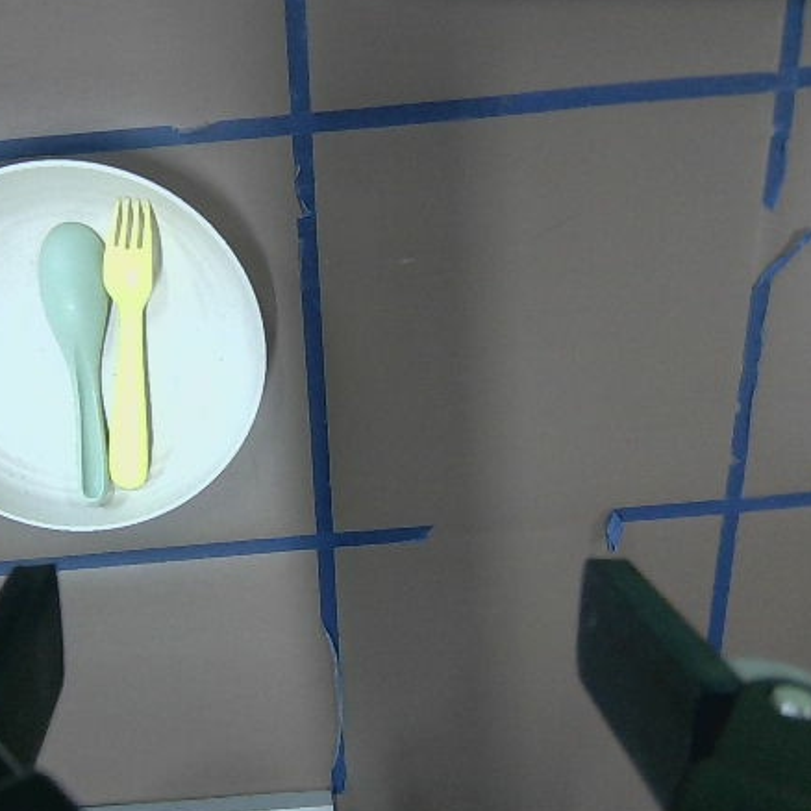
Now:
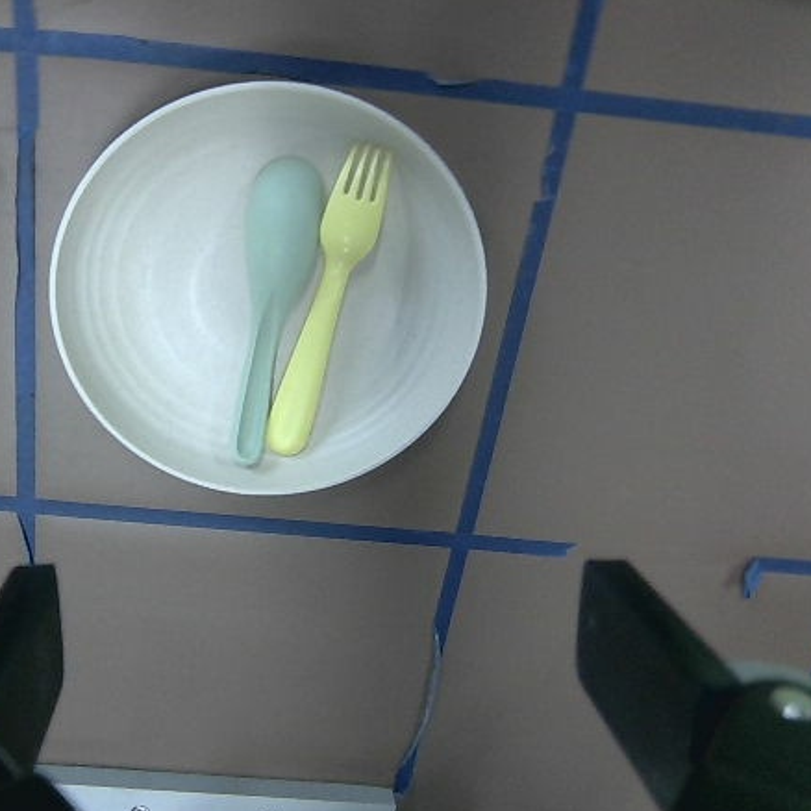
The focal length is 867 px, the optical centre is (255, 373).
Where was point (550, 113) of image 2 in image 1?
[289, 139]
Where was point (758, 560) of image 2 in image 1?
[616, 512]
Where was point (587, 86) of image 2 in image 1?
[315, 108]
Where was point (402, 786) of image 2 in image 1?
[339, 786]
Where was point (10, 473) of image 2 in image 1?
out of view
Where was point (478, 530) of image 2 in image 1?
[338, 528]
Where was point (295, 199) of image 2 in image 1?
[80, 258]
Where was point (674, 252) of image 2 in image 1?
[439, 240]
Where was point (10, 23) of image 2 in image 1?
out of view
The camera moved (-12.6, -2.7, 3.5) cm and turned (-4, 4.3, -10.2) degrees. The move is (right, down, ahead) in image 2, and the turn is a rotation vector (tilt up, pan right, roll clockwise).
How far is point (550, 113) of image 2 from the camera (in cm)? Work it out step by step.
Same point in image 1: (289, 139)
Lens distortion: small
Without the rotation = (289, 139) rotated by (4, -4.3, 10.2) degrees = (271, 78)
Disparity in x = 271 - 550 = -279 px
Pixels from centre = 271 - 255 = 16 px
Depth = (focal length * move right - pixels from centre * move ahead) / disparity = (867 * (-12.6) - 16 * 3.5) / (-279) = (-10924.2 - 56) / (-279) = -10980.2 / (-279) = 39.4 cm
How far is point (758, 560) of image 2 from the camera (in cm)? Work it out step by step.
Same point in image 1: (616, 512)
Lens distortion: small
Without the rotation = (616, 512) rotated by (4, -4.3, 10.2) degrees = (515, 502)
Disparity in x = 515 - 758 = -243 px
Pixels from centre = 515 - 255 = 260 px
Depth = (focal length * move right - pixels from centre * move ahead) / disparity = (867 * (-12.6) - 260 * 3.5) / (-243) = (-10924.2 - 910) / (-243) = -11834.2 / (-243) = 48.7 cm
